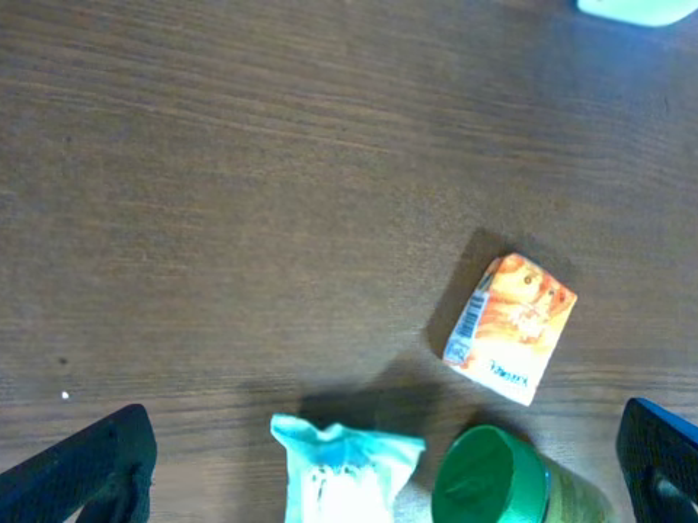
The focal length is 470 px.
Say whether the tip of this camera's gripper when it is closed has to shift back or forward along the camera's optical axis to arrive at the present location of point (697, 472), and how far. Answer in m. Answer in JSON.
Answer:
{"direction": "back", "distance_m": 0.027}

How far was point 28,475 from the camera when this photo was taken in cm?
6.9

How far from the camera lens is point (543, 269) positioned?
0.300m

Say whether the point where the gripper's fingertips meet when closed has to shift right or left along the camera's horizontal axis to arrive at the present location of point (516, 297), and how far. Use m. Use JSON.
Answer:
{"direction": "right", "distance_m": 0.090}

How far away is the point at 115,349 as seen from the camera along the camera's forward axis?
0.242 meters

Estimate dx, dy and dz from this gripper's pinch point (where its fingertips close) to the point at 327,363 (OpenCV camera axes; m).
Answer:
(-0.019, 0.024, 0.172)

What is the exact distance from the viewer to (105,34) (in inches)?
9.54

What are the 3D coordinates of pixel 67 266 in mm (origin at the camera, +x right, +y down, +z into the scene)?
(-135, 2, 238)

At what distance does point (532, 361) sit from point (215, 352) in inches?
6.96

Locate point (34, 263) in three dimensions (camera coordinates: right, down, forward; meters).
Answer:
(-0.148, 0.001, 0.235)

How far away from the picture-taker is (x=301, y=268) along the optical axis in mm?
264

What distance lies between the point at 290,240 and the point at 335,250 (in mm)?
26

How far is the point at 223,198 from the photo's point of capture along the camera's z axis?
0.254 meters

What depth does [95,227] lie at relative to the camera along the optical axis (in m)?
0.241

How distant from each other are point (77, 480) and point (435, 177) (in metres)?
0.242

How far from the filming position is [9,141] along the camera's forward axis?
0.233 metres

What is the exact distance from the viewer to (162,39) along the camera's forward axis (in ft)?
0.814

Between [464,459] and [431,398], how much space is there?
3.9 centimetres

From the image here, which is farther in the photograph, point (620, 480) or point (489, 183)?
point (620, 480)

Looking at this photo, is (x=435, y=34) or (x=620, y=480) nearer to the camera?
(x=435, y=34)

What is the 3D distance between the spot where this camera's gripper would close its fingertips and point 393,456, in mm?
166

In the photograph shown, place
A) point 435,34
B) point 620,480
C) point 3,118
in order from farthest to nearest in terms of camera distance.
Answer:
point 620,480 > point 435,34 > point 3,118

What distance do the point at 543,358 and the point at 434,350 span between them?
64 millimetres

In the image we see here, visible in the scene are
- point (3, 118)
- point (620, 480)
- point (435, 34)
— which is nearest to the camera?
point (3, 118)

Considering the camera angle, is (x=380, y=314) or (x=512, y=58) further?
(x=512, y=58)

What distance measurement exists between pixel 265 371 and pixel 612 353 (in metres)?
0.235

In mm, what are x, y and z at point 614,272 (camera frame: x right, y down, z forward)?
(185, 8, 314)
